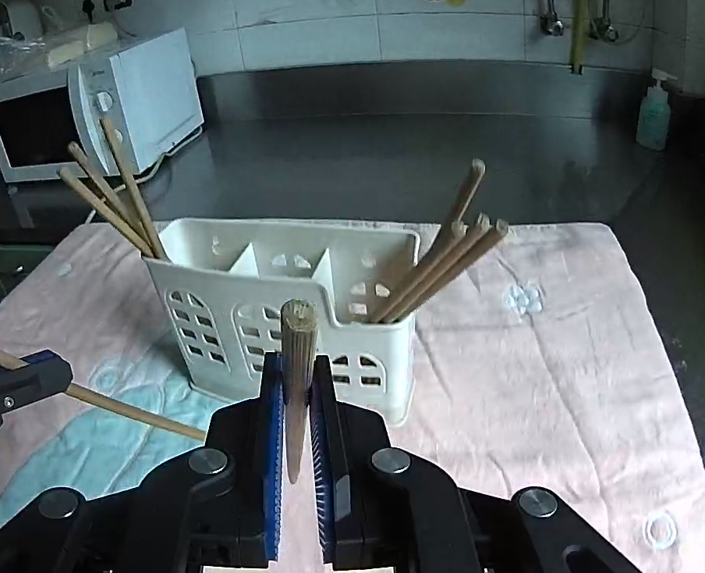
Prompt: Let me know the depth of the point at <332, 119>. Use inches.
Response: 41.2 in

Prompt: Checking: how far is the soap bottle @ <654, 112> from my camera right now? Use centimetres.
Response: 79.0 cm

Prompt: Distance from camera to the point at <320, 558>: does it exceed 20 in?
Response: No

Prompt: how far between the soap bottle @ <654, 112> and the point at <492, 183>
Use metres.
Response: 0.440 m

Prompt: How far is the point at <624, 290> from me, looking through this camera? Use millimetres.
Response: 477 mm

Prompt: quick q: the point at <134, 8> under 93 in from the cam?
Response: Yes

